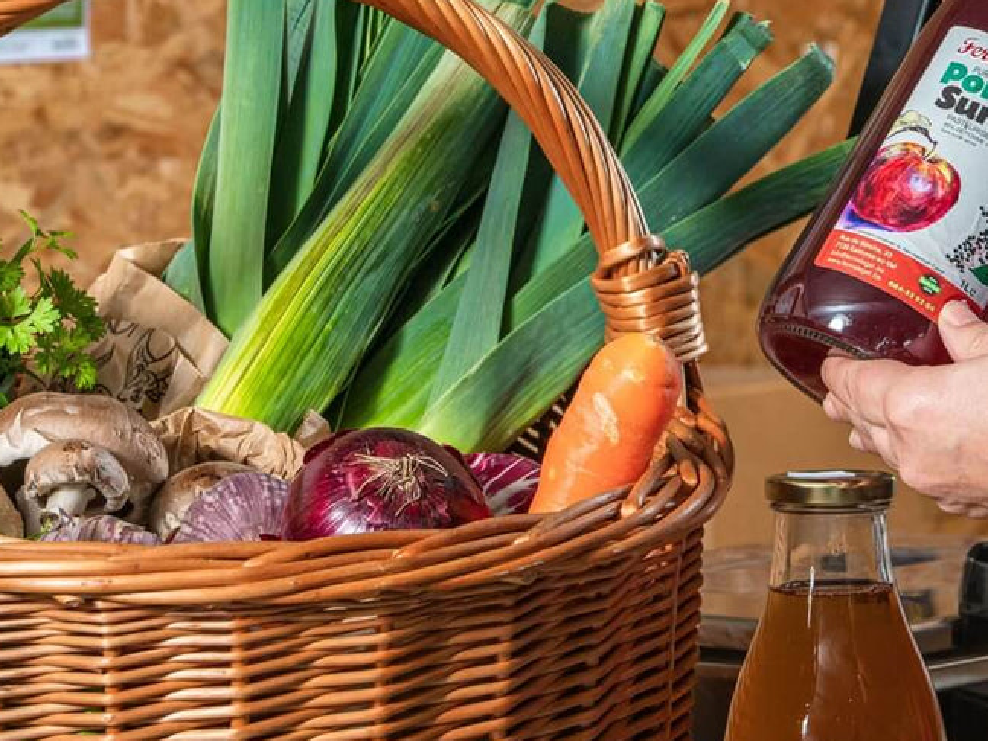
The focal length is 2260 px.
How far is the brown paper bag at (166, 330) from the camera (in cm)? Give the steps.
Endpoints: (157, 242), (157, 418)
Physical size ≈ 8.8 cm
Size in the image = 418 - 242 = 176 px
Depth = focal length * physical size / size in the image = 2260 * 8.8 / 176 = 113.0 cm
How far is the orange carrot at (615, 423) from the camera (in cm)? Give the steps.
Endpoints: (643, 333), (551, 512)
Physical size ≈ 8.4 cm
Size in the image = sqrt((643 - 551)^2 + (512 - 333)^2) = 201 px
Depth = focal length * physical size / size in the image = 2260 * 8.4 / 201 = 94.4 cm
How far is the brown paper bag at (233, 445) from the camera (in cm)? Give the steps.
Endpoints: (152, 422), (330, 435)
Physical size ≈ 8.4 cm
Size in the image = sqrt((330 - 152)^2 + (435 - 422)^2) = 178 px
Depth = focal length * physical size / size in the image = 2260 * 8.4 / 178 = 106.7 cm
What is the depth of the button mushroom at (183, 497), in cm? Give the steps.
Endpoints: (155, 533), (233, 461)
Physical size ≈ 4.6 cm
Size in the image = sqrt((233 - 155)^2 + (533 - 461)^2) = 106 px
Depth = focal length * physical size / size in the image = 2260 * 4.6 / 106 = 98.1 cm
